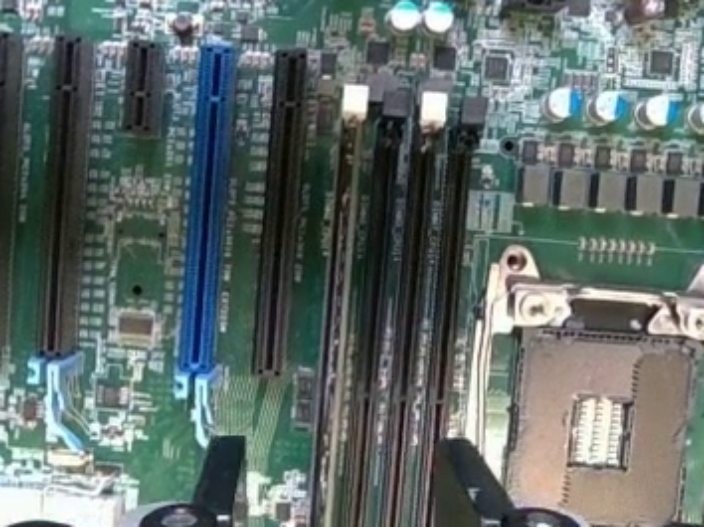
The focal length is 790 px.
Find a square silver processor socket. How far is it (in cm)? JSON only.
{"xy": [615, 418], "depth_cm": 22.3}
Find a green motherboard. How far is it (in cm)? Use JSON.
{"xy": [126, 291], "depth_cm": 22.8}
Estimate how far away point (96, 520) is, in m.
0.23
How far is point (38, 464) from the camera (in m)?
0.23
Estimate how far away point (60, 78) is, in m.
0.22
